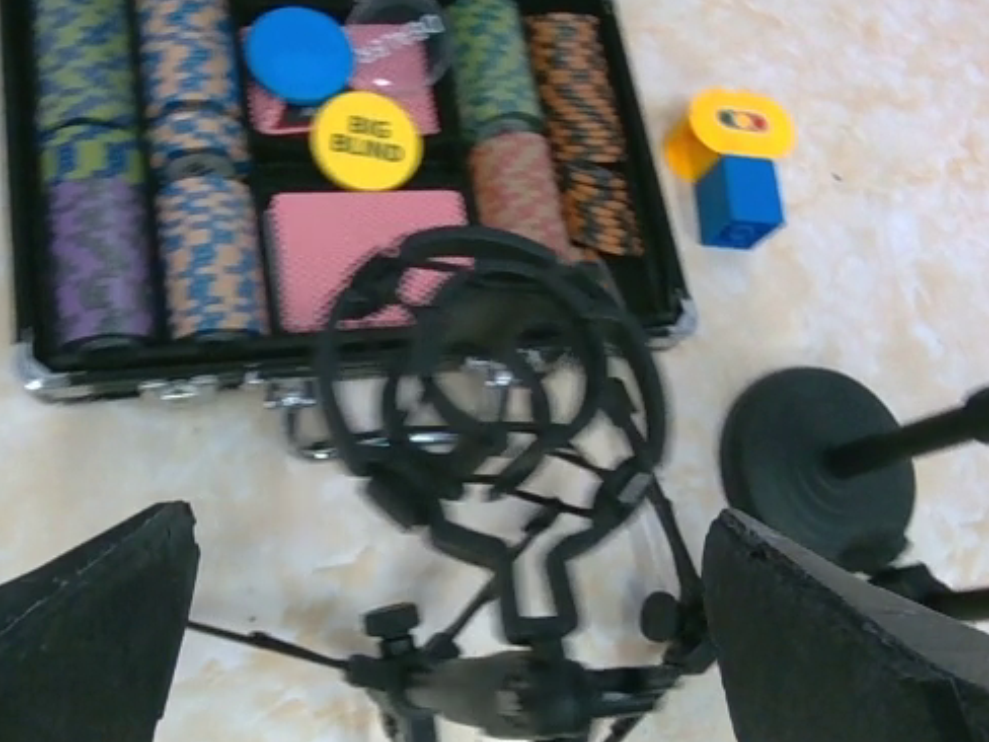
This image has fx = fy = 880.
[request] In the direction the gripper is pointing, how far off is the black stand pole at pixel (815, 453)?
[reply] Looks like 7 in.
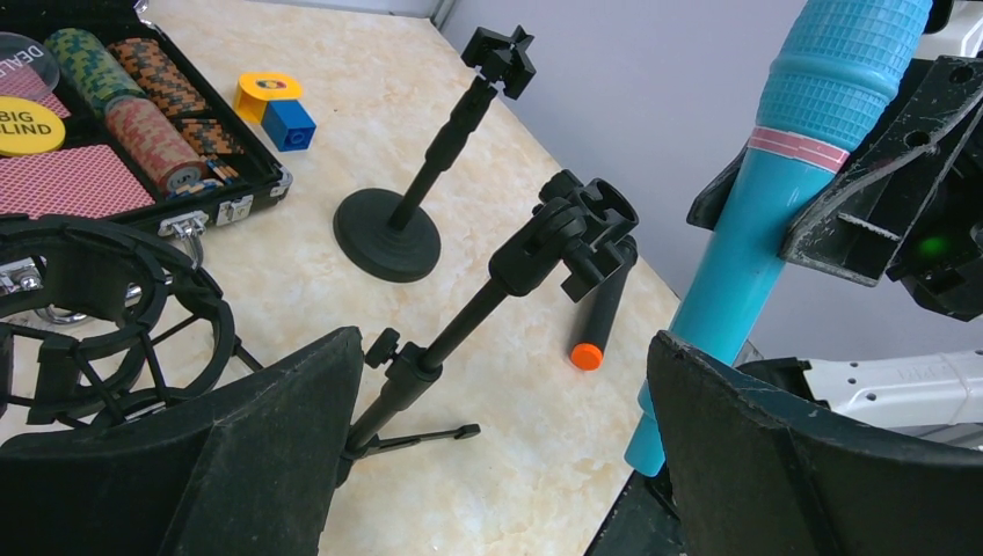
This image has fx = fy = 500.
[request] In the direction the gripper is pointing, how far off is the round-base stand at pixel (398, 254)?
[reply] Looks like 10 in.
